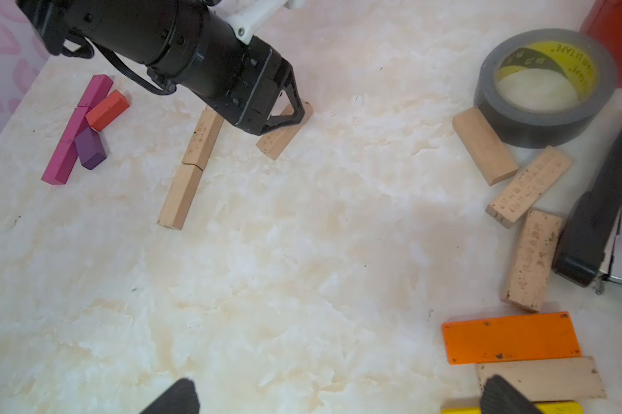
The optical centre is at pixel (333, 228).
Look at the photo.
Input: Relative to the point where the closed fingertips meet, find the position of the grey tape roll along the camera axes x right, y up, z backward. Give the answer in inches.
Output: 6.6, 5.3, -6.5
